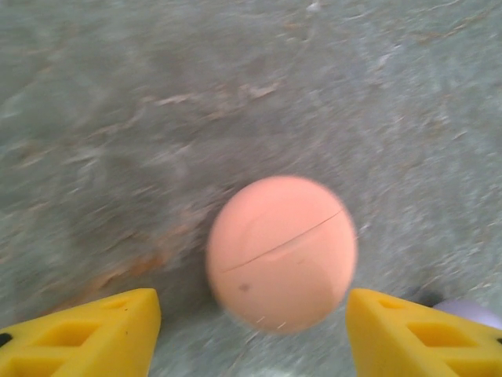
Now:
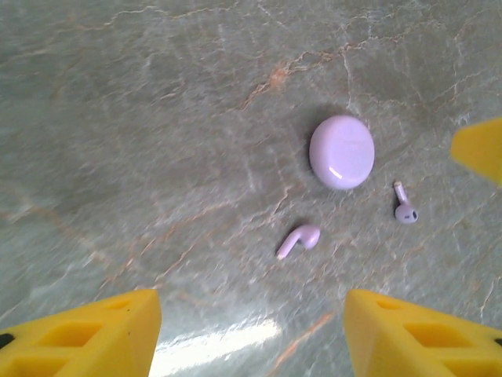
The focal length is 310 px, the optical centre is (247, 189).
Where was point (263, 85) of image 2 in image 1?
out of view
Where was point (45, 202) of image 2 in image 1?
out of view
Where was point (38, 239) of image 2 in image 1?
out of view
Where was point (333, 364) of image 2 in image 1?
out of view
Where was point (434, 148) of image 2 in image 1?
out of view
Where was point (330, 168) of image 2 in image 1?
out of view
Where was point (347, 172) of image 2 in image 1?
out of view
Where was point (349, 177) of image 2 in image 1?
out of view
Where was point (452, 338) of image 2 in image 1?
on the gripper
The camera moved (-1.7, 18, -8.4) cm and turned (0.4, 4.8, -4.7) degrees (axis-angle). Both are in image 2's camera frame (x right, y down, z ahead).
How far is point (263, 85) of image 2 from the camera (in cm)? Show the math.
Same point in image 1: out of view, so can't triangulate
Depth by eye: about 19.4 cm
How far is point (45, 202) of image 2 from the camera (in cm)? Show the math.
Same point in image 1: out of view, so can't triangulate
Depth by eye: about 14.2 cm
